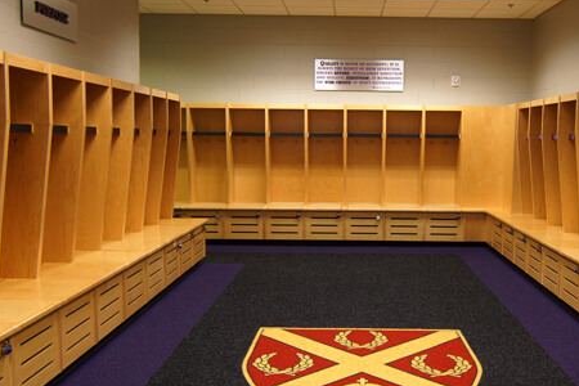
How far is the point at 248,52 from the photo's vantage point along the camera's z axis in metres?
6.63

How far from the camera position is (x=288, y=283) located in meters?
4.35

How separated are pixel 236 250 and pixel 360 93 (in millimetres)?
2607

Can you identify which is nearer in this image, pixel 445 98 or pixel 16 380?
pixel 16 380

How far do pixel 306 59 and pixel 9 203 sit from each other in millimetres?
4342

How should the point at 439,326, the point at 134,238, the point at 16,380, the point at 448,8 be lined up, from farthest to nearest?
the point at 448,8
the point at 134,238
the point at 439,326
the point at 16,380

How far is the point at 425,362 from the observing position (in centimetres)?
269

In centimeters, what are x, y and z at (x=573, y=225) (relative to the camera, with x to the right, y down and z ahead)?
(256, 30, 414)

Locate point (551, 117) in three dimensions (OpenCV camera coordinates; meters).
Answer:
(2.59, -0.75, 4.57)

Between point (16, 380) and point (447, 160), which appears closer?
point (16, 380)

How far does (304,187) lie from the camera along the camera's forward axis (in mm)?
6403

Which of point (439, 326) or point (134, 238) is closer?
point (439, 326)

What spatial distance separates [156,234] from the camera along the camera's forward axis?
439 centimetres

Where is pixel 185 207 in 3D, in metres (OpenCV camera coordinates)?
(-1.19, 0.17, 6.06)

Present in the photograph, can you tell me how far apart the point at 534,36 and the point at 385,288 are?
4193 mm

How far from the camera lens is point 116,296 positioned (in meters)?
3.28

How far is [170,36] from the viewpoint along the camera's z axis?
6799mm

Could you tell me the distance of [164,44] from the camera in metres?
6.83

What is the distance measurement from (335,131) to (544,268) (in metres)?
3.22

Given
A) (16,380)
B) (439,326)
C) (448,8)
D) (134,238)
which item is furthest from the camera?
(448,8)

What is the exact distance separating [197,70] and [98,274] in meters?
4.24

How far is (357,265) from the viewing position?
494cm

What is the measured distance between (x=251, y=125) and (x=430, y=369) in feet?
14.7
